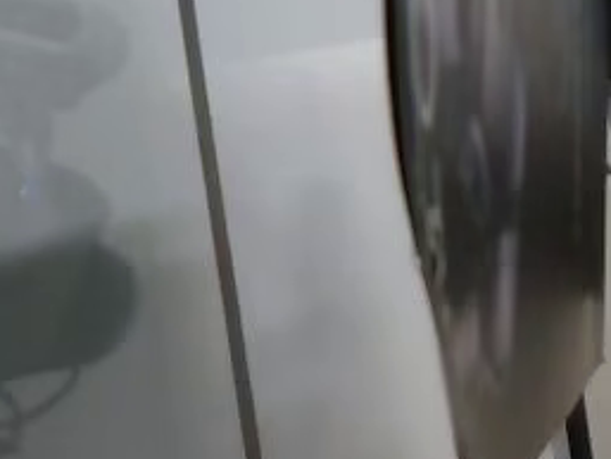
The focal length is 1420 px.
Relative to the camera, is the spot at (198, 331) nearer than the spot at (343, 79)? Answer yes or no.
yes

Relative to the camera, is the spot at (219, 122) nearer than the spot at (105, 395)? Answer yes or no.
no

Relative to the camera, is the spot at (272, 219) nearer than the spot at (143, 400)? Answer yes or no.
no

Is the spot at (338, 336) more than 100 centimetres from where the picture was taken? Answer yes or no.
no

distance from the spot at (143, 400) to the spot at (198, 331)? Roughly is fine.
5 centimetres

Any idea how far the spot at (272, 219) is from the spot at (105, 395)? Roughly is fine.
17 centimetres

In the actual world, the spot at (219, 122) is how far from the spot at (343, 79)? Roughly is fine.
19 centimetres

